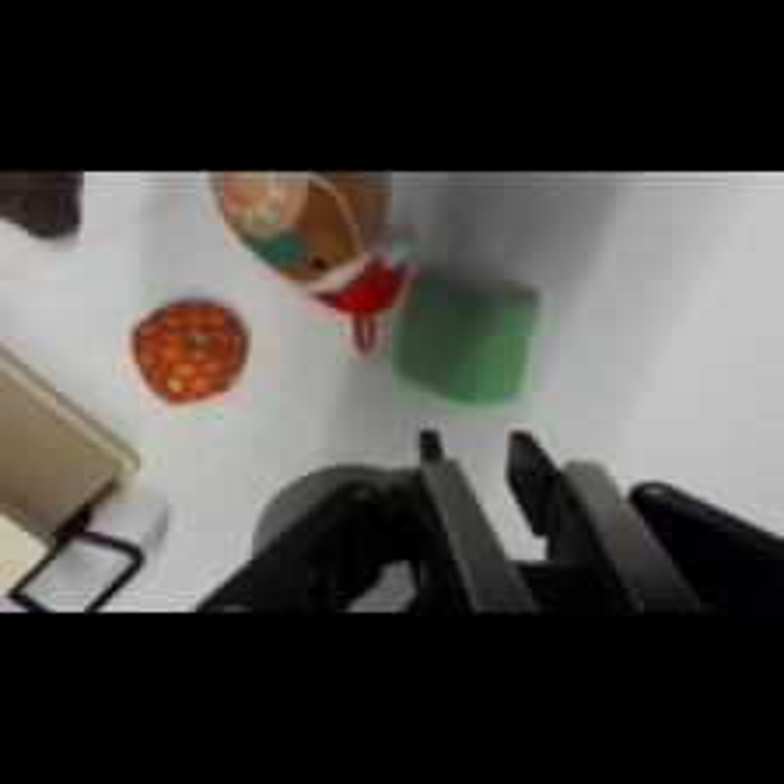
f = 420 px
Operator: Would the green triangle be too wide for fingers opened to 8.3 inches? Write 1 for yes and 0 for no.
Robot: 0
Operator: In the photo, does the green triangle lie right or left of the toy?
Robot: right
